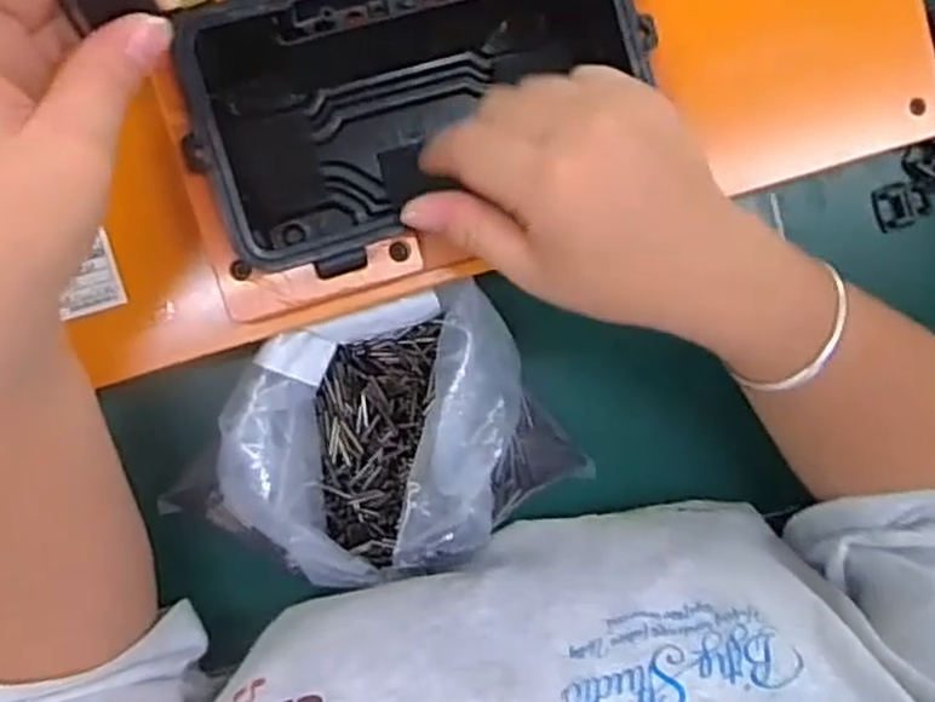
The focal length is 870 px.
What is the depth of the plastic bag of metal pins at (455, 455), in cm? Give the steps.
Edges: (162, 511), (493, 305)
Real size ~ 18.7 cm
Apparent size = sqrt((493 - 162)**2 + (511 - 305)**2) = 390 px
Distance from the camera = focal length * real size / apparent size = 870 * 18.7 / 390 = 41.7 cm
